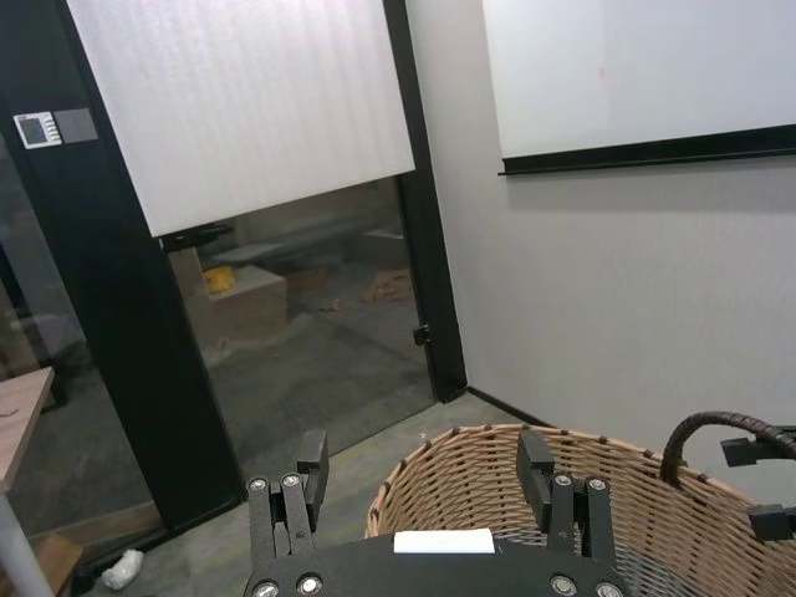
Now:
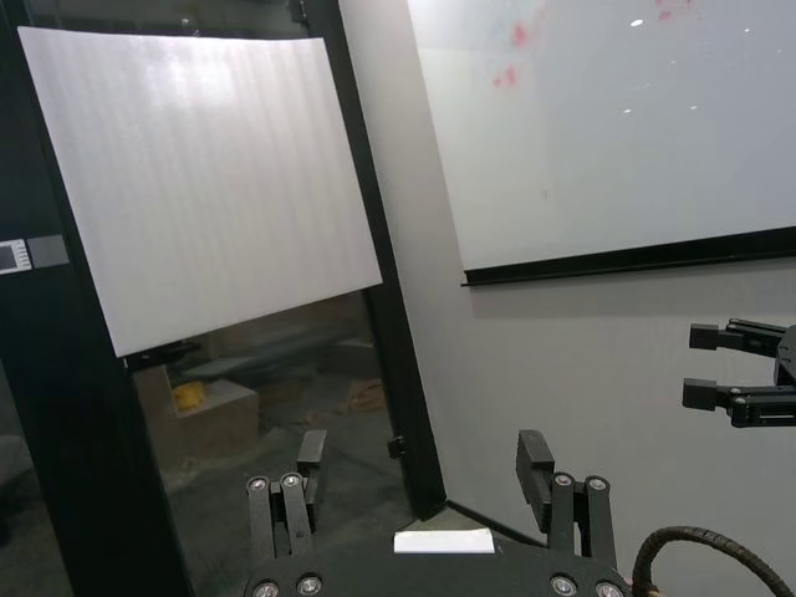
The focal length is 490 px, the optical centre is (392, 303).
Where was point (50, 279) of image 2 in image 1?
[80, 155]
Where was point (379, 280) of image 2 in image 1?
[412, 167]
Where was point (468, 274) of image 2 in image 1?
[506, 162]
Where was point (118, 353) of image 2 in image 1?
[153, 233]
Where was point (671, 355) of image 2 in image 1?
[715, 254]
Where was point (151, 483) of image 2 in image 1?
[191, 357]
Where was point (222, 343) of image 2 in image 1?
[252, 227]
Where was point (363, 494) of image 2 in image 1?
[388, 377]
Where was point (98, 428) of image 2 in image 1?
[139, 305]
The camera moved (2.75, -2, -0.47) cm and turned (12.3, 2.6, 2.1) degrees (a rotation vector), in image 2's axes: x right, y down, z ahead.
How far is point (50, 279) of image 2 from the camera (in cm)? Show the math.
Same point in image 1: (80, 155)
Lens distortion: small
Corrected for the turn = (80, 155) rotated by (-12.3, -2.6, -2.1) degrees = (57, 273)
Parallax in x = 57 − 50 = 7 px, too small to triangulate
Depth ≈ 141.0 cm
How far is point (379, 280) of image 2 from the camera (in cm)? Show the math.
Same point in image 1: (412, 167)
Lens distortion: small
Corrected for the turn = (412, 167) rotated by (-12.3, -2.6, -2.1) degrees = (386, 275)
Parallax in x = 386 − 379 = 7 px, too small to triangulate
Depth ≈ 201.7 cm
